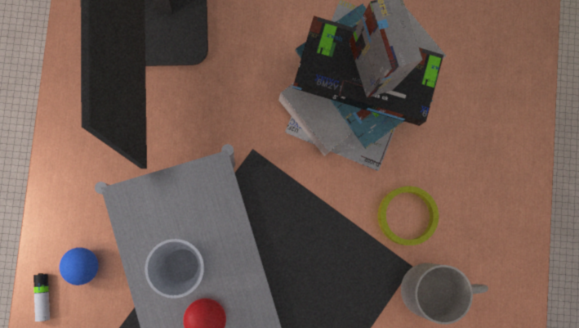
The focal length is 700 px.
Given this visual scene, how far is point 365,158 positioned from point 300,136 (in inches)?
4.32

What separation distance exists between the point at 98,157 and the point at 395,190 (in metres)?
0.47

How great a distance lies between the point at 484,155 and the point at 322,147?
0.28m

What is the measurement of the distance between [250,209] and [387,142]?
9.68 inches

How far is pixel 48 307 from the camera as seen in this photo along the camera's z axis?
3.512 ft

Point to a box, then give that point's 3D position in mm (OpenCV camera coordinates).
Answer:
(344,82), at (80, -119, 1026)

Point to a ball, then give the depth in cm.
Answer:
(204, 320), 86.2 cm

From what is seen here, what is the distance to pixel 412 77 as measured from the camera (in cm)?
103.4

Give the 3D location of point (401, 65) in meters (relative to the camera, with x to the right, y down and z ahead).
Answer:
(0.136, -0.120, 0.851)

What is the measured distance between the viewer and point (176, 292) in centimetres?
83.0

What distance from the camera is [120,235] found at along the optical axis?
36.20 inches

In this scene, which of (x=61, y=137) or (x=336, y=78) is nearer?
(x=336, y=78)

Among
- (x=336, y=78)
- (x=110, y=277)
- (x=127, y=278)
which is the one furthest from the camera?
(x=110, y=277)

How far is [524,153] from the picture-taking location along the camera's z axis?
1.16 meters

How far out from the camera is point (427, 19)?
3.845 ft

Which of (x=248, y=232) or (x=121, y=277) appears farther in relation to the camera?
(x=121, y=277)

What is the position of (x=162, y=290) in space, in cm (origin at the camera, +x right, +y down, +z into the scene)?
(-14.8, 14.7, 81.8)

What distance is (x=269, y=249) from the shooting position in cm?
111.3

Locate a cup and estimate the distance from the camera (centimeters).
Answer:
[174,268], 91.5 centimeters

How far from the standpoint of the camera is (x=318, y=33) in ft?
3.38
